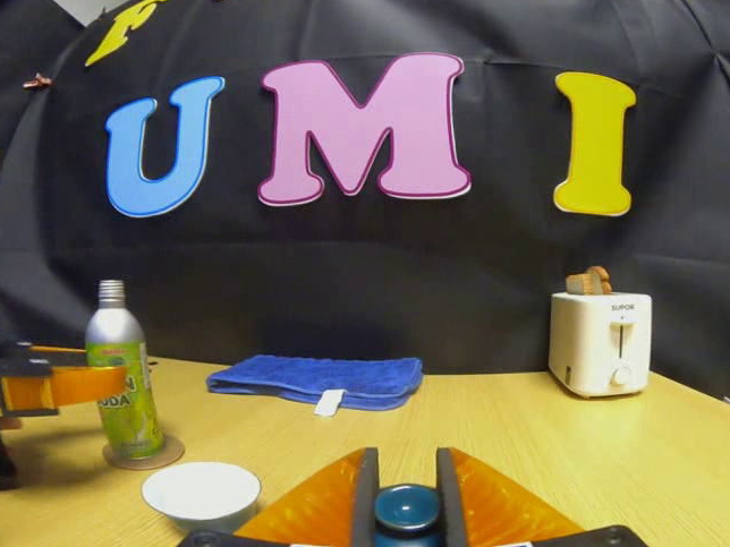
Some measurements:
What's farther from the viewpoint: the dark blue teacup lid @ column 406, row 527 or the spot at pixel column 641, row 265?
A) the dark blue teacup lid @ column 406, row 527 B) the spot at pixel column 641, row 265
B) the spot at pixel column 641, row 265
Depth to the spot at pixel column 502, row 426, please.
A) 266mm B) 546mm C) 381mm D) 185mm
C) 381mm
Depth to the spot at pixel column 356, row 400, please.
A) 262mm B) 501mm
B) 501mm
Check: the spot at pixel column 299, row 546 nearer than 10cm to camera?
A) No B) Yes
B) Yes
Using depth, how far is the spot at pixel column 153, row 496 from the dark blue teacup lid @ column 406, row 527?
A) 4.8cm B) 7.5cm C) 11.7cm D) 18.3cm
D) 18.3cm
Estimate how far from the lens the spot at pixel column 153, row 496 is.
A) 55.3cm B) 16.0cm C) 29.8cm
B) 16.0cm
